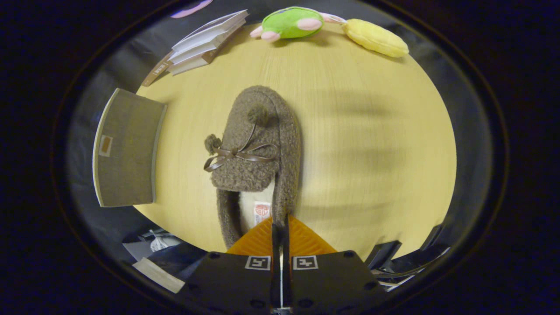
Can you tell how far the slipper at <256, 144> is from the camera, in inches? 5.6
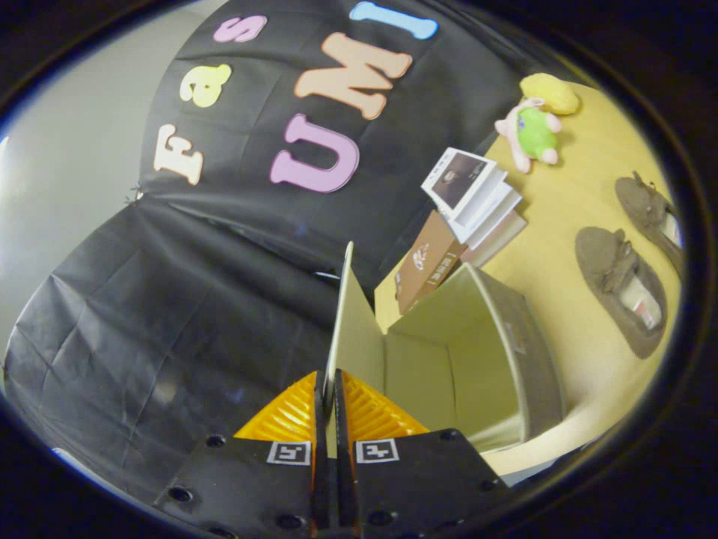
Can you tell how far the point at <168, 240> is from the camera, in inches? 28.8
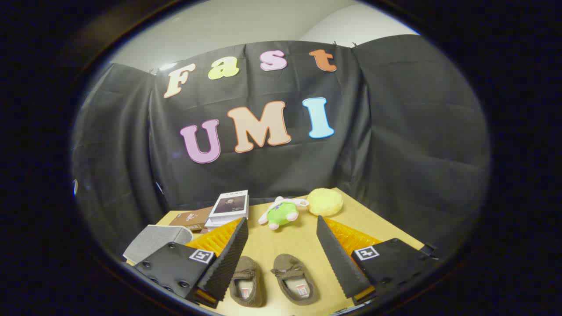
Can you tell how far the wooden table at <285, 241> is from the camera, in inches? 18.3
